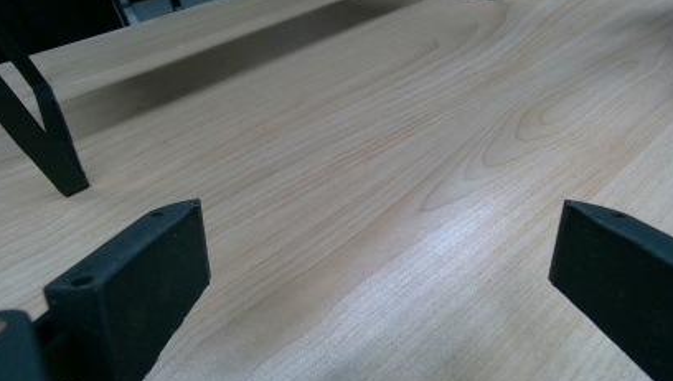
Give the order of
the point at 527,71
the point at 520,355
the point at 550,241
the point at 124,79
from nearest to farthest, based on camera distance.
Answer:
1. the point at 520,355
2. the point at 550,241
3. the point at 527,71
4. the point at 124,79

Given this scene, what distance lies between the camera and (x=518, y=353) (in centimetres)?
10.8

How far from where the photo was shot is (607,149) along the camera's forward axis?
6.62 inches

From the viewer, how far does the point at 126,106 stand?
0.249 metres

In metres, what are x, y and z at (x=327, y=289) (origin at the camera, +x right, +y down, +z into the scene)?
(-0.003, 0.036, 0.131)

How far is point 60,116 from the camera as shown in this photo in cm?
24.6

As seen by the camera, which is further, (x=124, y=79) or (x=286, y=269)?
(x=124, y=79)

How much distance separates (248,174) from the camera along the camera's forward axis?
0.602 feet

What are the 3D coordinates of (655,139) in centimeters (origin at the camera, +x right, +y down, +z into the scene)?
(15.4, -2.5, 17.0)

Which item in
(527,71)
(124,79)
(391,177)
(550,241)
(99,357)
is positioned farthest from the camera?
(124,79)

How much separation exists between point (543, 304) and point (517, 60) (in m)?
0.182

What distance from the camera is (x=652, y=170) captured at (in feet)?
0.510

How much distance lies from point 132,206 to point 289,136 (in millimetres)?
88

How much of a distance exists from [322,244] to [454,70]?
162 mm

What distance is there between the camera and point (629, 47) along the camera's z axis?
235 millimetres

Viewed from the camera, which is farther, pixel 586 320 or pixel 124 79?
pixel 124 79

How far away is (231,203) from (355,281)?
0.073 meters

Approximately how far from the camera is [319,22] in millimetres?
329

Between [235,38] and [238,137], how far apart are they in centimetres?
15.9

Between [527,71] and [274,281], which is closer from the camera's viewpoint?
[274,281]

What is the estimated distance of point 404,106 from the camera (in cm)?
21.3

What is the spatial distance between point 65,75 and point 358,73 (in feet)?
0.815

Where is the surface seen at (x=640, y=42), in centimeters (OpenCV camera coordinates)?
(20.6, -10.1, 23.8)
